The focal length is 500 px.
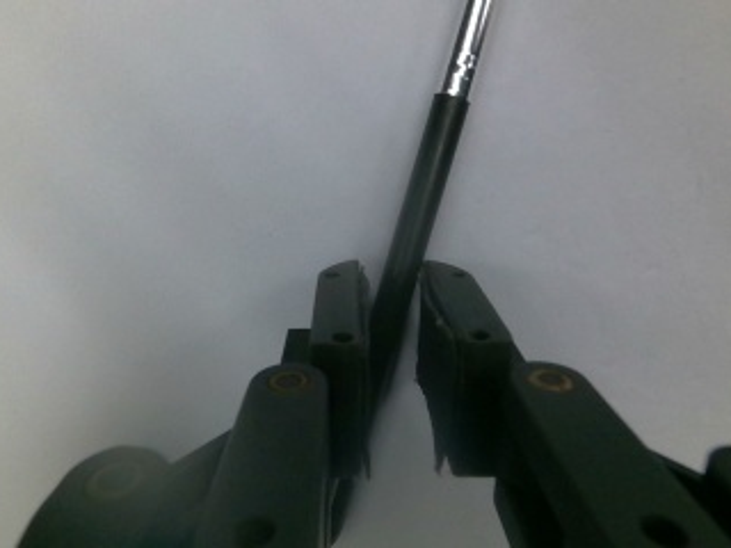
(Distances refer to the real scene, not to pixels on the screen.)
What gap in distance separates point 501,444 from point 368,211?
0.186 feet

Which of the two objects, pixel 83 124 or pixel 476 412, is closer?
pixel 476 412

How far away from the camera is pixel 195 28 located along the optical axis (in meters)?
0.10

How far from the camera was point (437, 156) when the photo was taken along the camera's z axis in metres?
0.10

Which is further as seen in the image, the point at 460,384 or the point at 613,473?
the point at 460,384

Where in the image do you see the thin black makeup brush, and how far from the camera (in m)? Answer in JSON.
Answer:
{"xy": [423, 215], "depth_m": 0.105}

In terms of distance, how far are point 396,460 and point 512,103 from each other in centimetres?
8.3

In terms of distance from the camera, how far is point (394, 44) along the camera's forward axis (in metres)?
0.10

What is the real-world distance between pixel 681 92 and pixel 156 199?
0.375ft

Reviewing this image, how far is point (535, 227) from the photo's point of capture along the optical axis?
10.8cm

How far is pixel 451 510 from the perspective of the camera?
11.5 centimetres

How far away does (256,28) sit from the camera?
4.11 inches

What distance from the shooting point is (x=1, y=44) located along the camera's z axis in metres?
0.10

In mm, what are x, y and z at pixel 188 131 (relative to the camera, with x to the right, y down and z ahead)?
(-39, -31, 107)

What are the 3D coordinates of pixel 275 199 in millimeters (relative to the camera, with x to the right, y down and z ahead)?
(-20, -16, 108)

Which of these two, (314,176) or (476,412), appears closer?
(476,412)

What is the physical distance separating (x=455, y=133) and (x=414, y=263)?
0.096 ft

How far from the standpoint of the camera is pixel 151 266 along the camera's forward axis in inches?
4.34
